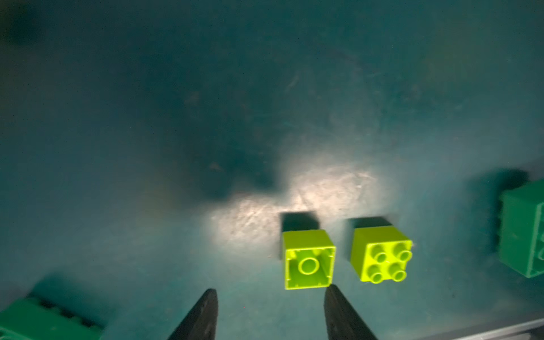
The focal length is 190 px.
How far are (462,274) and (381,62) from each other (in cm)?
19.1

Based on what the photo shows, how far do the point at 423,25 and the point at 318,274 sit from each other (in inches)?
6.12

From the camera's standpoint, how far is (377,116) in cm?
12.0

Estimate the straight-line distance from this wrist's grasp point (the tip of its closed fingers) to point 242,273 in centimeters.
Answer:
6.6

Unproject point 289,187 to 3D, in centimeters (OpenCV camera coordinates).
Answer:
(1.4, 0.5, 13.2)

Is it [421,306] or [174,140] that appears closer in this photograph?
[174,140]

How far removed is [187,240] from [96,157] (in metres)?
0.075

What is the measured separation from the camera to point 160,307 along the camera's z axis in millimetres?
160

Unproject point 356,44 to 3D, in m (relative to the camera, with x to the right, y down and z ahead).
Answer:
(0.048, -0.070, 0.106)

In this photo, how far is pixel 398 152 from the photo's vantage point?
0.129 m

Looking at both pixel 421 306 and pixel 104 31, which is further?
pixel 421 306

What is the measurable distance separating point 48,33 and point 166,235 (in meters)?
0.119

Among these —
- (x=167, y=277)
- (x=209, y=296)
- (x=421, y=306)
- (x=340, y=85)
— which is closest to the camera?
(x=209, y=296)

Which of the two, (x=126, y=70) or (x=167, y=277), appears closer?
(x=126, y=70)

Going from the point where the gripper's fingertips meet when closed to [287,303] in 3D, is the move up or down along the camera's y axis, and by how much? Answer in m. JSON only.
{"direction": "down", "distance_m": 0.052}

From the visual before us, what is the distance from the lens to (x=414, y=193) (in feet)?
0.460

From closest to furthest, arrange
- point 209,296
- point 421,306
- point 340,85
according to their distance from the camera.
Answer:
point 209,296
point 340,85
point 421,306

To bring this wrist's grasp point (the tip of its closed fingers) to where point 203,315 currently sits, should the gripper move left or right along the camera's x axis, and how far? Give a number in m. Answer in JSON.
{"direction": "left", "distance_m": 0.025}

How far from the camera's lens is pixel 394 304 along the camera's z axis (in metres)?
0.180

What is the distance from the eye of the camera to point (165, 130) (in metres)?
0.114

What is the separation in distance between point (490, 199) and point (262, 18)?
20.3 cm

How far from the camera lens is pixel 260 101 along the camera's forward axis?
0.112 metres

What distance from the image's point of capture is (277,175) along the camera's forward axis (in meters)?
0.128

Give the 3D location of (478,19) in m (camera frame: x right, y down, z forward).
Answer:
(0.116, -0.084, 0.106)

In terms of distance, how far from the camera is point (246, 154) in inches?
4.80

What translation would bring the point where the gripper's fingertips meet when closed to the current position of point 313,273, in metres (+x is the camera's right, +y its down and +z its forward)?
(0.033, 0.012, 0.042)

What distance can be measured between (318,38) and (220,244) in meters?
0.139
